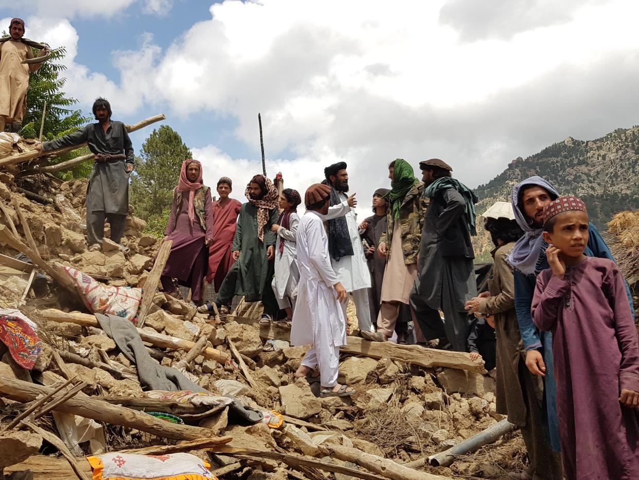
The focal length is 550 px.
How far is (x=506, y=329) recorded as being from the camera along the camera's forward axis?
3.12 meters

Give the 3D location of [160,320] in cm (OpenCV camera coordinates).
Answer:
(-163, 82, 557)

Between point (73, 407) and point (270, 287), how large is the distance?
380 centimetres

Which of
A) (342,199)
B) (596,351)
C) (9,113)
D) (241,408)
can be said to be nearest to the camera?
(596,351)

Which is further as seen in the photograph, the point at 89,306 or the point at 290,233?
the point at 290,233

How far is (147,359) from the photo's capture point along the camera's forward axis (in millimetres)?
4492

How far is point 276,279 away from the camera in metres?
6.20

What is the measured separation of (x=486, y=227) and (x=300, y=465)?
1.88 metres

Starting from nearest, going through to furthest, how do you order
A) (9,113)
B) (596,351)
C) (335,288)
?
(596,351) → (335,288) → (9,113)

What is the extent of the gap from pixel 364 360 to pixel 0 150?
5798mm

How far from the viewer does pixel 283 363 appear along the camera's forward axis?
19.3 ft

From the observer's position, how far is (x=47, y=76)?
14.9m

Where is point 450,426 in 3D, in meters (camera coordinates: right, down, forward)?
(1.10, 1.57, 4.58)

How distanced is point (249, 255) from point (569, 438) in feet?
15.3

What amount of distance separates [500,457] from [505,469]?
15 cm

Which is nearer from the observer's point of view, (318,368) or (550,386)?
(550,386)

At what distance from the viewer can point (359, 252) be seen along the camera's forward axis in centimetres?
594

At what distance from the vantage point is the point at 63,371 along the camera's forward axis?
11.8ft

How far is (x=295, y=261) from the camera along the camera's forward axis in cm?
604

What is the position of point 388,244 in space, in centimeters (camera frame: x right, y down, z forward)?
(75, 5, 588)

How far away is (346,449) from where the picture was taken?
3305 mm

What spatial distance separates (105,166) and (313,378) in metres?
3.91

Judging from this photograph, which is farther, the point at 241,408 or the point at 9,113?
the point at 9,113
